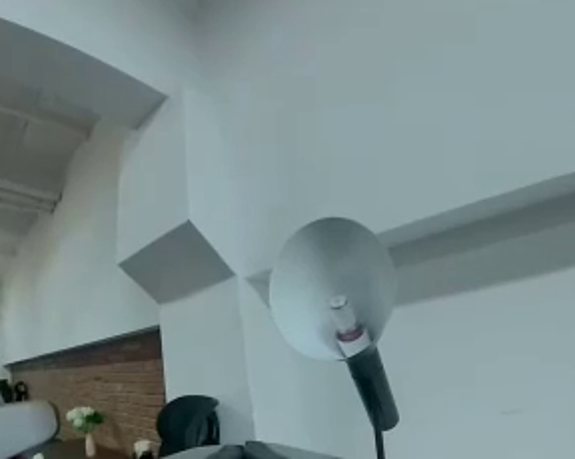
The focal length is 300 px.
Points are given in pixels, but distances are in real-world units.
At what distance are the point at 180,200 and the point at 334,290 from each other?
1.893 ft

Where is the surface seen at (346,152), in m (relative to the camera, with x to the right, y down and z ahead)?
(0.147, -0.193, 0.764)

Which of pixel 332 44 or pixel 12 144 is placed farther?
pixel 12 144

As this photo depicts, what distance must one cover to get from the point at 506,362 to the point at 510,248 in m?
0.26

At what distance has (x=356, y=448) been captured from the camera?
2.199 ft

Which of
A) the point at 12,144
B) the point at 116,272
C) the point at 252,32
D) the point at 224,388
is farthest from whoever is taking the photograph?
the point at 12,144

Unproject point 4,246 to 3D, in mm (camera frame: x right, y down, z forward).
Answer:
(-4272, 46, 3489)

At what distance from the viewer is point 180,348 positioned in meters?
0.88

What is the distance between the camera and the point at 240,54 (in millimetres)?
1134

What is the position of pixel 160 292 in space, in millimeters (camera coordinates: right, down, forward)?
(-437, 208, 963)

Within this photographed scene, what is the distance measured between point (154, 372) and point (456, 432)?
1.28 metres

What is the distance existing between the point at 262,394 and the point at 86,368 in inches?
69.26

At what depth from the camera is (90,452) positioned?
1.17m

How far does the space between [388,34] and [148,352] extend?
5.207ft

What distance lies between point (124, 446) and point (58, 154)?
2496mm

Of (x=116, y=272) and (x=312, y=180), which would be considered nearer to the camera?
(x=312, y=180)

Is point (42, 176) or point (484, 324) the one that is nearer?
point (484, 324)

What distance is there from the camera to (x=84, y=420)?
1204 mm

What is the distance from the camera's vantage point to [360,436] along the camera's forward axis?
0.68 metres

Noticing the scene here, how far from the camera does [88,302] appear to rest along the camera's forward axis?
1.55 m

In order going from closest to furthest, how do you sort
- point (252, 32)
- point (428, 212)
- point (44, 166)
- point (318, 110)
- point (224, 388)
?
point (428, 212), point (224, 388), point (318, 110), point (252, 32), point (44, 166)

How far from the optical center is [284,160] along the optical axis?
2.851 ft

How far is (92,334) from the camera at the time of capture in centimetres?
144.3
